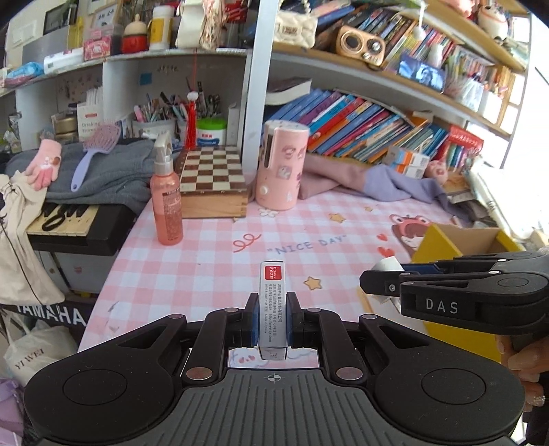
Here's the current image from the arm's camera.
**So which is further, the point at (427, 164) or the keyboard at (75, 219)?**
the point at (427, 164)

**So which is further, the point at (251, 168) or the open yellow cardboard box at (456, 236)?**
the point at (251, 168)

**So which is further, the wooden chessboard box at (213, 181) or the pink spray bottle at (167, 202)?**
the wooden chessboard box

**So which is further, the point at (245, 99) or the pink cylinder at (281, 164)?**
the point at (245, 99)

